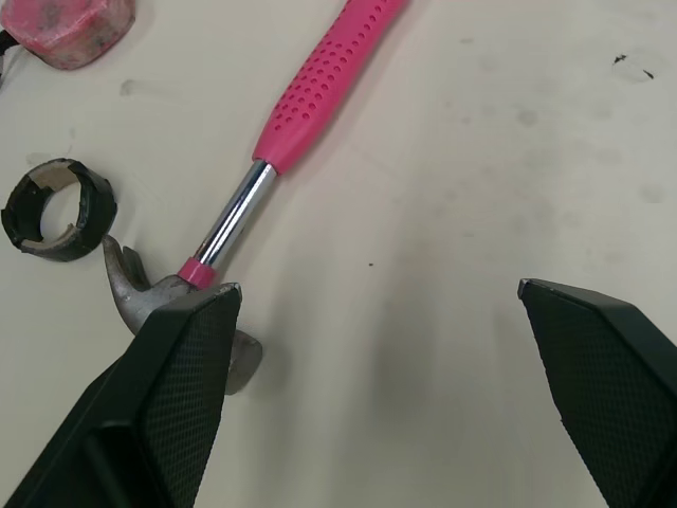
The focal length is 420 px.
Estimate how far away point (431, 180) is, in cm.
15.7
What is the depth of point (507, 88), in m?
0.16
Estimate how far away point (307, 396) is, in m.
0.14
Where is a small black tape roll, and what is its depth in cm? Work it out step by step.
Location: (22, 214)
Opposite edges: (32, 253), (87, 169)
Span in pixels = √((87 − 32)² + (253 − 169)²) = 100 px
True span ≈ 3.9 cm
Depth = focal length × true span ÷ span in pixels = 420 × 3.9 ÷ 100 = 16.4 cm
